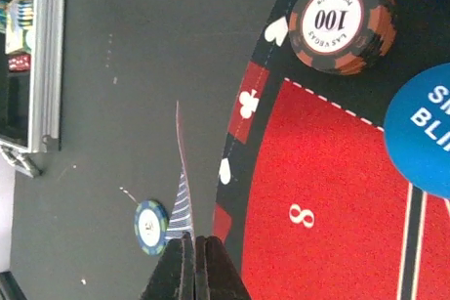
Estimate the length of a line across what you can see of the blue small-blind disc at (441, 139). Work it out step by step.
Physical size ≈ 4.7 cm
Edge pixels: (441, 64), (441, 196)
Size in the image = 196 - 64 = 132 px
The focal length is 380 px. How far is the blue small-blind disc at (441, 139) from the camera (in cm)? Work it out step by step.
Distance = focal length × physical size / size in the image = 380 × 4.7 / 132 = 13.5 cm
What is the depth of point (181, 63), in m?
0.260
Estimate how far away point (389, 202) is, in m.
0.151
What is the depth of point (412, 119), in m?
0.141
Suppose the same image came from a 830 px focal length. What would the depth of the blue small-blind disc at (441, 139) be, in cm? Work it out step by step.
Distance = focal length × physical size / size in the image = 830 × 4.7 / 132 = 29.6 cm
